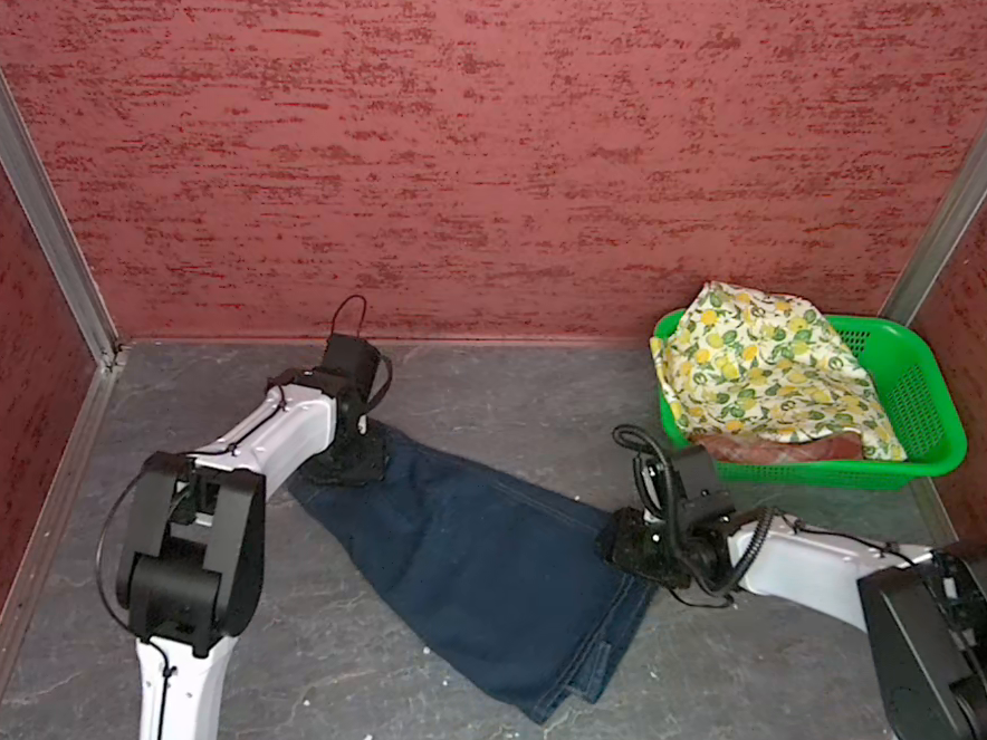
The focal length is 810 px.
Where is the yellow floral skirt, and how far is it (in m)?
(746, 365), 1.148 m
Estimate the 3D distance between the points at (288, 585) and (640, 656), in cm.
42.6
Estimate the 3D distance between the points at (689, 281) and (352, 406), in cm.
60.2
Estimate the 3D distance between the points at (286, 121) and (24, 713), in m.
0.739
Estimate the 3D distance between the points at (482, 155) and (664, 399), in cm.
38.6
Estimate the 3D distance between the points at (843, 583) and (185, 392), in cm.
91.3
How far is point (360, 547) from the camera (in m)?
0.976
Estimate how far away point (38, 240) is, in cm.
108.7
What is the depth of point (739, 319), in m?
1.127
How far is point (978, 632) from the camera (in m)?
0.555
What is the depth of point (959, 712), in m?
0.482
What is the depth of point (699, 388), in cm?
114.4
